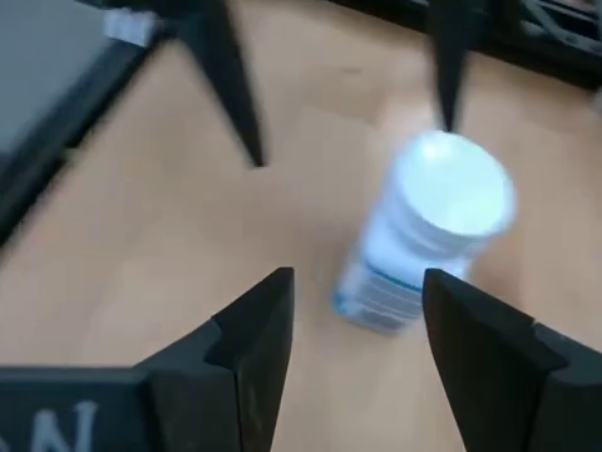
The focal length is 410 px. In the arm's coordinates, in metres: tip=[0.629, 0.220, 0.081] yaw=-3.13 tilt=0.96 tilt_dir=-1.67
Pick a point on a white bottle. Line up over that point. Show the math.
White bottle: pixel (443, 211)
Where the gripper would land: (316, 372)
Offset right in the picture ≈ 0.027 m
Offset up in the picture ≈ 0.029 m
Picture right, in the arm's axes = (cos(yaw), sin(yaw)) = (cos(-3.13), sin(-3.13)) = (-1.000, -0.012)
Picture up, in the arm's axes = (-sin(yaw), cos(yaw)) = (0.012, -1.000)
Move = offset right × picture right + offset up × picture up = 0.027 × (-1.000, -0.012) + 0.029 × (0.012, -1.000) = (-0.027, -0.029) m
New position = tip + move = (0.629, 0.220) + (-0.027, -0.029) = (0.602, 0.191) m
Distance to move = √((-0.027)² + (-0.029)²) = 0.040 m
Lined up to begin with (within 0.02 m)? 0.040 ≥ 0.02, so no
